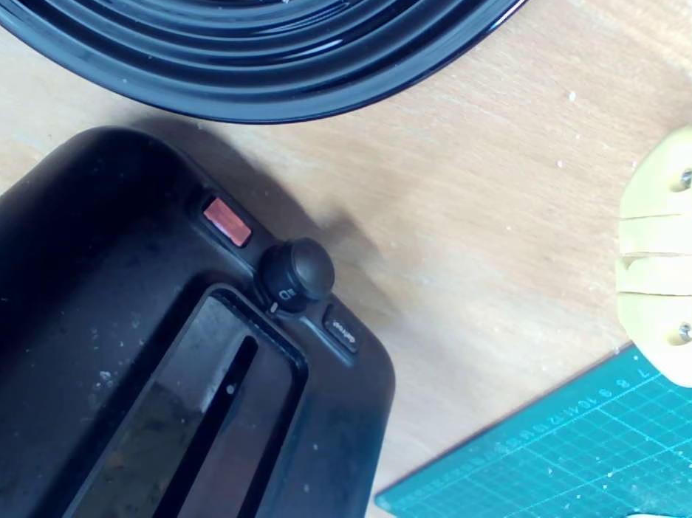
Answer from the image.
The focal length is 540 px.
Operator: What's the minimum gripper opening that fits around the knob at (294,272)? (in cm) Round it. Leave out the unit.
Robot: 4
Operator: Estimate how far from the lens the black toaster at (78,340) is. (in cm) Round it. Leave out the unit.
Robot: 21
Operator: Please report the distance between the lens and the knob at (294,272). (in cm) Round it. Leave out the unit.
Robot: 28
